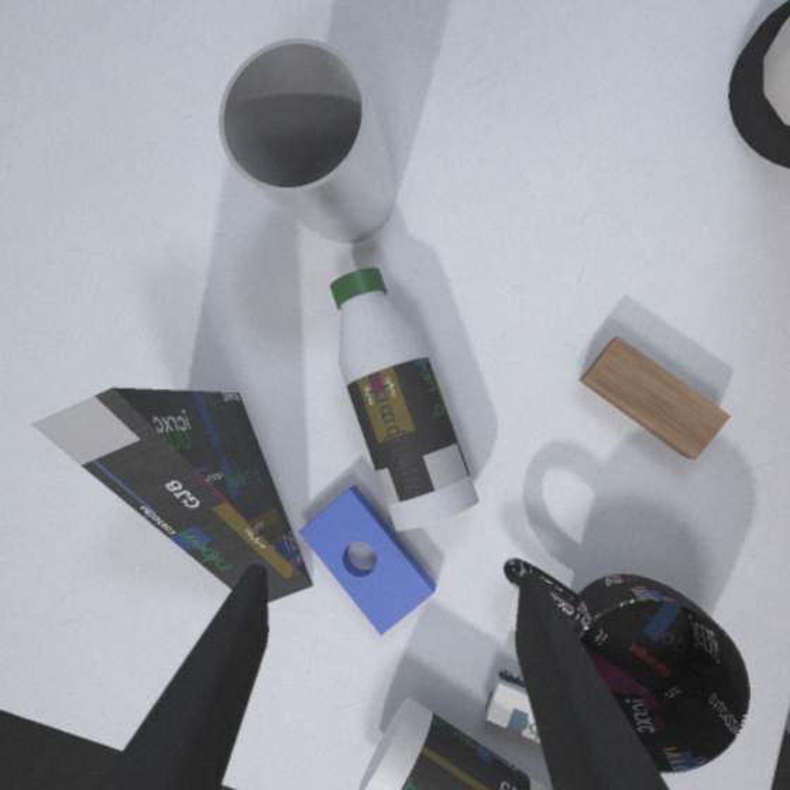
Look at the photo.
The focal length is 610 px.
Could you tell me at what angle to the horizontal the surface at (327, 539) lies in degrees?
0°
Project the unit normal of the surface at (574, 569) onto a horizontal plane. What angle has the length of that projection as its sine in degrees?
0°
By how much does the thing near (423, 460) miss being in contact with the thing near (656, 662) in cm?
3.3 centimeters
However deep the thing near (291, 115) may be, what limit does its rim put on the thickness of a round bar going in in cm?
6.4 centimeters
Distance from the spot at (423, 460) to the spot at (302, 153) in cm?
19.2 centimeters
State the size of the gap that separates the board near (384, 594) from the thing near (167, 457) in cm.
0.9 centimeters
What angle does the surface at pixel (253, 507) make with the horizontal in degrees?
90°
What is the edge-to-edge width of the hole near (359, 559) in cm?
2.0 centimeters
